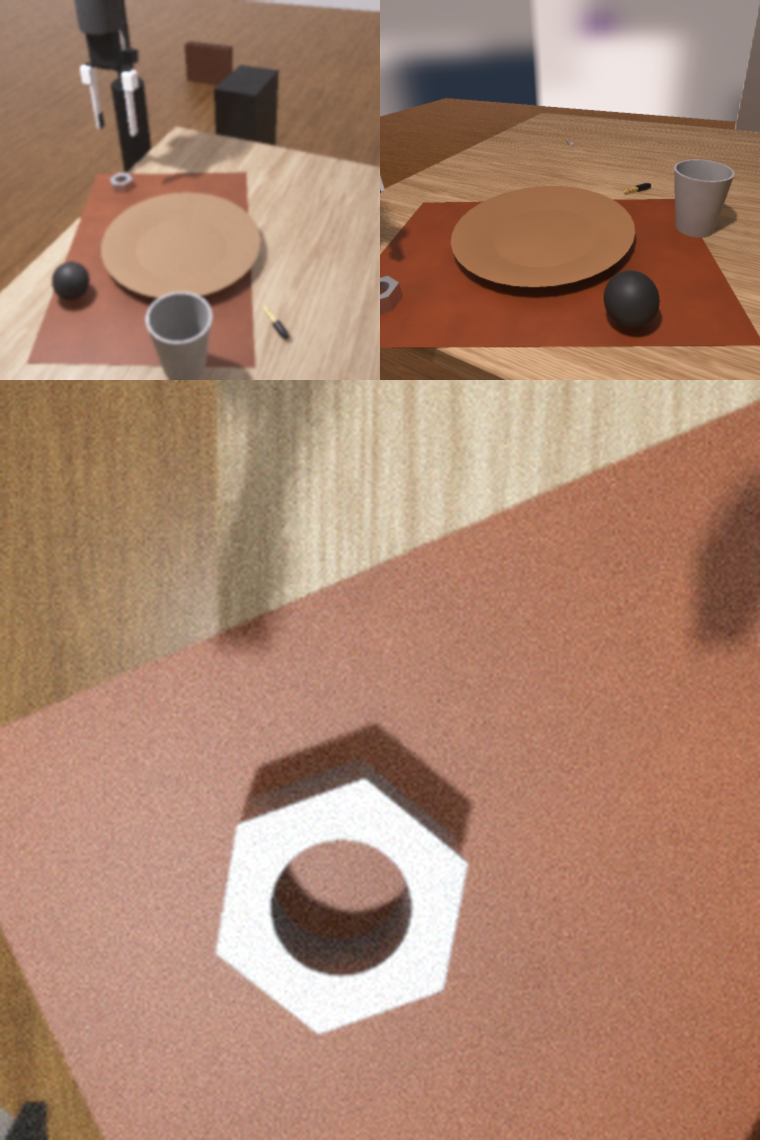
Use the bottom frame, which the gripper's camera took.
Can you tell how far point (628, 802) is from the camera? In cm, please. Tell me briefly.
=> Point (628, 802) sits about 23.8 cm away.
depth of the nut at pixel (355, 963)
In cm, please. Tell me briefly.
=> It's roughly 22.7 cm from the lens.
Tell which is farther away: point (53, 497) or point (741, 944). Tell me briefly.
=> Point (53, 497) is deeper.
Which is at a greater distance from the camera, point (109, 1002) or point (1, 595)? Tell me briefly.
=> Probably point (1, 595).
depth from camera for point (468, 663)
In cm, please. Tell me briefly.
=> The camera is 23.2 cm from point (468, 663).
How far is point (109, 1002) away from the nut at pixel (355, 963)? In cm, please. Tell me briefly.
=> Best guess: 4.9 cm.
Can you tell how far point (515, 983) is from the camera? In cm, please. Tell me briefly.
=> I'd say 24.3 cm.
